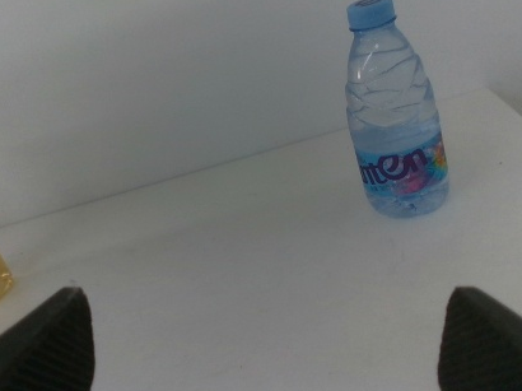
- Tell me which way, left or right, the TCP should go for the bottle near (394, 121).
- Pretty sure it's right.
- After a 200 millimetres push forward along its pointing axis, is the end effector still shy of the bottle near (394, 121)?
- yes
